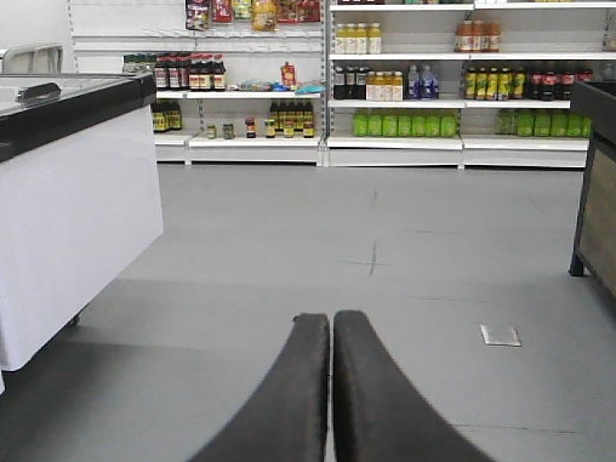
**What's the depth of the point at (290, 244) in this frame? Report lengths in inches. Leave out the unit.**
106.9

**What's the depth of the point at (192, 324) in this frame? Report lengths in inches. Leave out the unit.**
81.4

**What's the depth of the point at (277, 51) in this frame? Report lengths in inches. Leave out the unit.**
162.1

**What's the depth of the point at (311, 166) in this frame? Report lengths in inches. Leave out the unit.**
155.1

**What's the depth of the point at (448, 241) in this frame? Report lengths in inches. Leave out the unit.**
106.6

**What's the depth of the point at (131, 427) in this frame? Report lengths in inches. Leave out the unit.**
62.6

